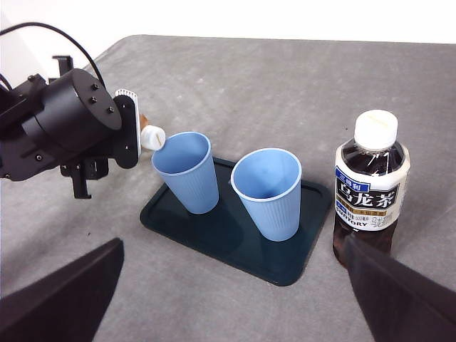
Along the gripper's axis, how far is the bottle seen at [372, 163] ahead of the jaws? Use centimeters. roughly 14.1 cm
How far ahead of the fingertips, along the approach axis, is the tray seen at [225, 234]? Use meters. roughly 0.282 m
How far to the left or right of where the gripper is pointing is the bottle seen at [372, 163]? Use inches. right by 4.4 in
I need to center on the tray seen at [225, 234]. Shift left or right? left
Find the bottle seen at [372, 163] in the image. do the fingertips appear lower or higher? lower
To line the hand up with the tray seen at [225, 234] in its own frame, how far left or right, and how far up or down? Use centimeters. left by 1.2 cm, then down by 17.5 cm
